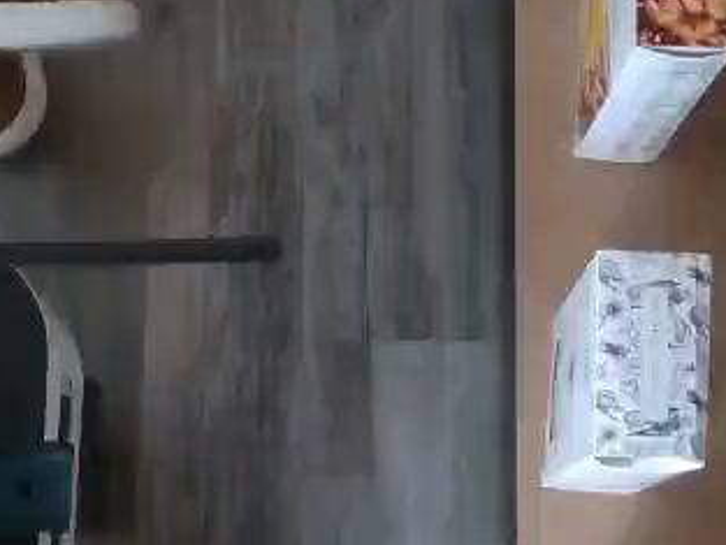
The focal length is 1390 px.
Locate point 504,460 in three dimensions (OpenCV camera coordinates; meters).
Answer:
(0.104, 0.137, 1.021)

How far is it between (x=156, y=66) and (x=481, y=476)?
406mm

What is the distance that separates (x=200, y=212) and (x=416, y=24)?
0.228m

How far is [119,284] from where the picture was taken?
1060mm

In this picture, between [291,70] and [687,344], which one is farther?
[291,70]

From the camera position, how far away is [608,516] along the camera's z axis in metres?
0.939

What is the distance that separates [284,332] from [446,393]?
0.426ft

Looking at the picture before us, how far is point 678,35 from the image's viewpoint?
86.0 centimetres

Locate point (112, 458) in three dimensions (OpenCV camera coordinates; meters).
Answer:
(-0.186, 0.137, 1.030)

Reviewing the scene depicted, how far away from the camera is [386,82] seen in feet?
3.593

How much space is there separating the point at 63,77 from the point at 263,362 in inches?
10.96

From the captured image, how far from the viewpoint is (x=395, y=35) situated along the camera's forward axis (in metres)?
1.106

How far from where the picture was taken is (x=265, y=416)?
103.4cm

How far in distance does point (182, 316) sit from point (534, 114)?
11.92 inches

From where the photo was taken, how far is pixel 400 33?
1.106m

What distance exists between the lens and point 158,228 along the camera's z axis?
3.496 ft

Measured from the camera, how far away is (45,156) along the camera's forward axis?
3.556 ft

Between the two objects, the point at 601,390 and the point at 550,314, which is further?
the point at 550,314

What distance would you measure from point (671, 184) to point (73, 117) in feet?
1.506

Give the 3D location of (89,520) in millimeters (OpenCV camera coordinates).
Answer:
(-201, 182, 1021)

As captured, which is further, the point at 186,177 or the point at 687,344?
the point at 186,177
